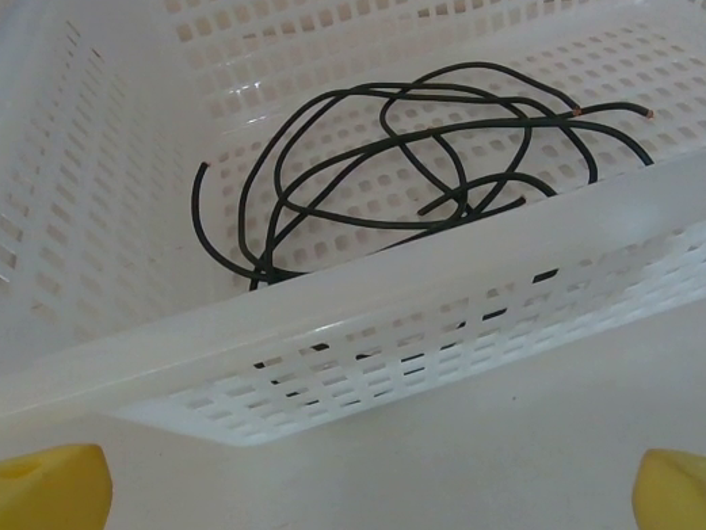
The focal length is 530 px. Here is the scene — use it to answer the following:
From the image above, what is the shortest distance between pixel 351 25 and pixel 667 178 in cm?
24.0

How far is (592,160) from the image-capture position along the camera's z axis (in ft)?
0.73

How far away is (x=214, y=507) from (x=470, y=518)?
0.270ft

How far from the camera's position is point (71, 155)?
185 mm

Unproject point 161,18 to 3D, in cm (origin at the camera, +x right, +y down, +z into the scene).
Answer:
(-9.5, -12.2, 26.9)

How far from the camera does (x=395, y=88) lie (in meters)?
0.30

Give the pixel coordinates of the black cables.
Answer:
(395, 148)

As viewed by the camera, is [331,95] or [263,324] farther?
[331,95]

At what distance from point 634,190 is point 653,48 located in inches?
9.59

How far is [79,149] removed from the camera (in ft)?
0.63

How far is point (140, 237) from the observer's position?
0.652ft

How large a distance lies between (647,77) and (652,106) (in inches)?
0.94

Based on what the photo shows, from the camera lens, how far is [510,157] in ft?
0.80

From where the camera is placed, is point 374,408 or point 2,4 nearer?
point 374,408

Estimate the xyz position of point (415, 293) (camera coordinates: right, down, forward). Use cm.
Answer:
(1.0, 0.5, 8.5)

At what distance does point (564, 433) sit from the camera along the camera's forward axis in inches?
6.45

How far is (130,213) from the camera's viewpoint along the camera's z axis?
0.661ft

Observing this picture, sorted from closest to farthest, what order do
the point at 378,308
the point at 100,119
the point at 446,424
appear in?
the point at 378,308
the point at 446,424
the point at 100,119
